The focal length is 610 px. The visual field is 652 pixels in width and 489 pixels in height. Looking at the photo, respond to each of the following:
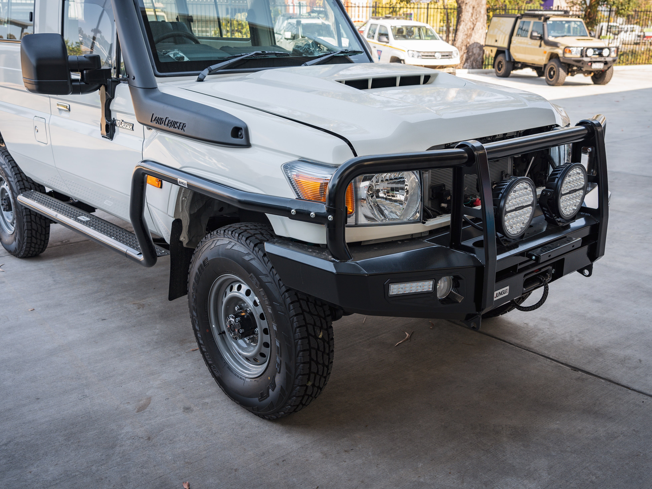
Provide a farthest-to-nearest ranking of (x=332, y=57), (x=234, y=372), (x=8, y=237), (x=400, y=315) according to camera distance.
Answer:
(x=8, y=237)
(x=332, y=57)
(x=234, y=372)
(x=400, y=315)

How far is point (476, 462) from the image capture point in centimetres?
269

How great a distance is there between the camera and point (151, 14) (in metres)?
3.29

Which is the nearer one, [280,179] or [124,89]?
[280,179]

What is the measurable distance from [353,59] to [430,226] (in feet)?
5.51

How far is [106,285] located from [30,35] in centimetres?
206

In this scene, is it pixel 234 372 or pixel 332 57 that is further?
pixel 332 57

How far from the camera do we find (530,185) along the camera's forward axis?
268cm

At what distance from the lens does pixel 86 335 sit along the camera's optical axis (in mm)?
3860

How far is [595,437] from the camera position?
286 centimetres

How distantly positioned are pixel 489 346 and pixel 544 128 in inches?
53.9

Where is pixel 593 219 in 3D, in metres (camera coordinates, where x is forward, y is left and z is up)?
(3.08, -1.35, 0.13)

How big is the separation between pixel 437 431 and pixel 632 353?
1.48 metres

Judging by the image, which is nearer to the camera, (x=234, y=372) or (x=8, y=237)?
(x=234, y=372)

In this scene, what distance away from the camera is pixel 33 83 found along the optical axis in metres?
3.16

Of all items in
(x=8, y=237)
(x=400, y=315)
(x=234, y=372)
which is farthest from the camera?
(x=8, y=237)

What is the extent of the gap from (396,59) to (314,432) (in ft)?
52.5

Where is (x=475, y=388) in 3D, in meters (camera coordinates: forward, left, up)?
(3.30, -0.81, -0.78)

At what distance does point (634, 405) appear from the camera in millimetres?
3113

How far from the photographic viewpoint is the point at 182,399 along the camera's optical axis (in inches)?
125

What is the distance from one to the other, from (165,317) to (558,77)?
1616 centimetres

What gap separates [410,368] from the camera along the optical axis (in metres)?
3.51

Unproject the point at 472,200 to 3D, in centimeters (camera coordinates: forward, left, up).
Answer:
(289, -69, 21)
